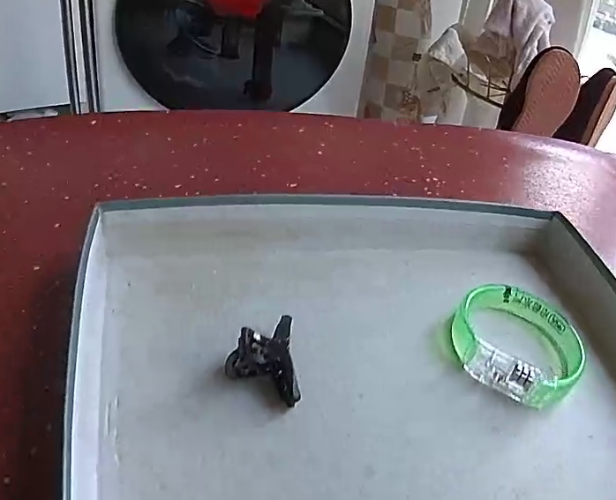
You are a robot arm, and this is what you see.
### Point column 141, row 156: more than 200 mm from the lens or not?
yep

### Point column 234, row 63: more than 800 mm from the lens or not?
yep

### Point column 483, row 197: more than 280 mm from the lens or not?
yep

